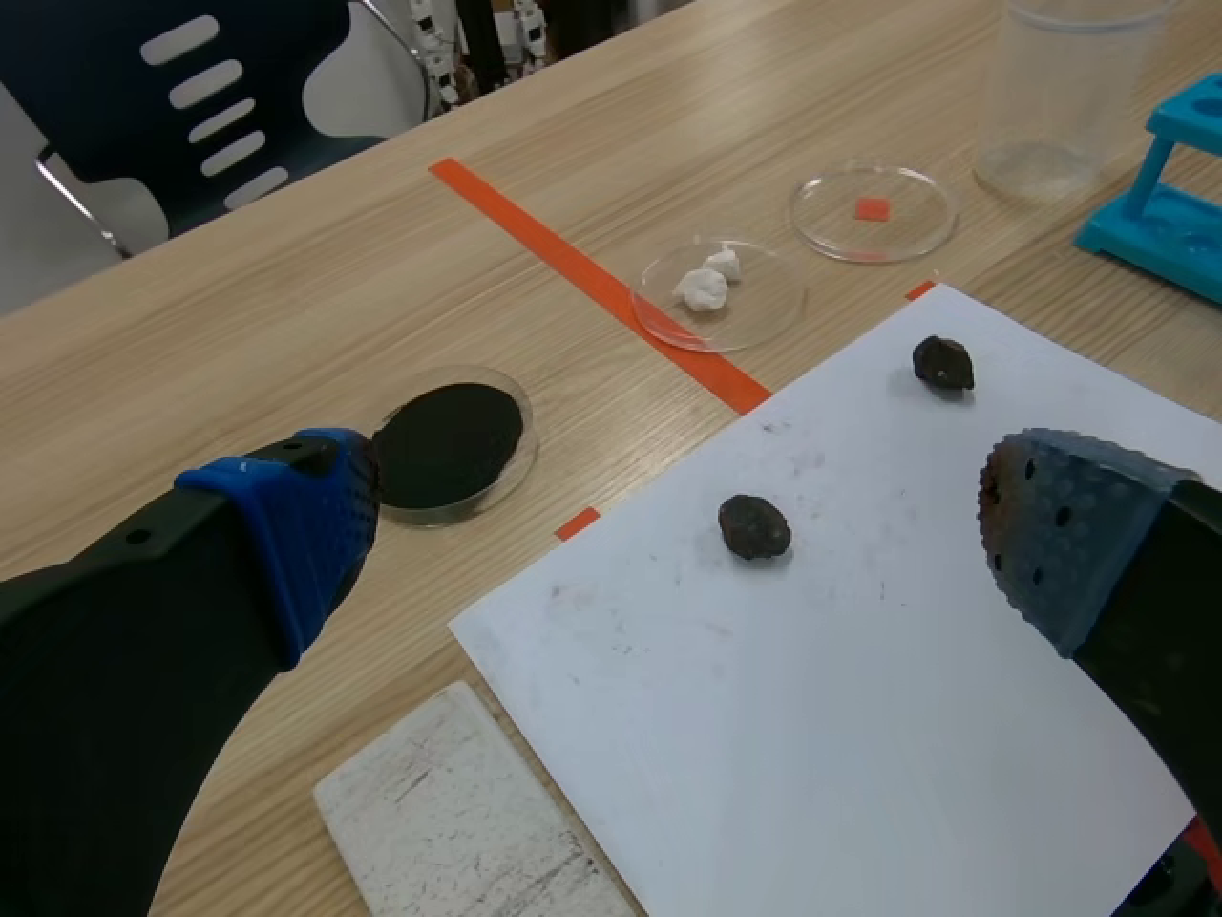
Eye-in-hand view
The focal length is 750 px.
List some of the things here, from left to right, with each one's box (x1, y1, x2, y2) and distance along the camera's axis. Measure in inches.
1. dark blue chair: [0, 0, 380, 258], 41.7 in
2. clear petri dish: [372, 367, 538, 527], 14.1 in
3. black powder: [372, 382, 523, 510], 14.1 in
4. white paper sheet: [453, 287, 1222, 917], 10.7 in
5. clear petri dish: [634, 237, 806, 352], 15.8 in
6. white crumpled piece: [674, 267, 727, 313], 15.5 in
7. white crumpled piece: [705, 243, 743, 285], 16.0 in
8. black rock: [718, 495, 792, 560], 11.6 in
9. clear petri dish: [790, 162, 959, 264], 17.3 in
10. black rock: [913, 336, 974, 392], 13.3 in
11. clear plastic cup: [976, 0, 1174, 199], 14.8 in
12. blue test tube rack: [1077, 73, 1222, 306], 14.7 in

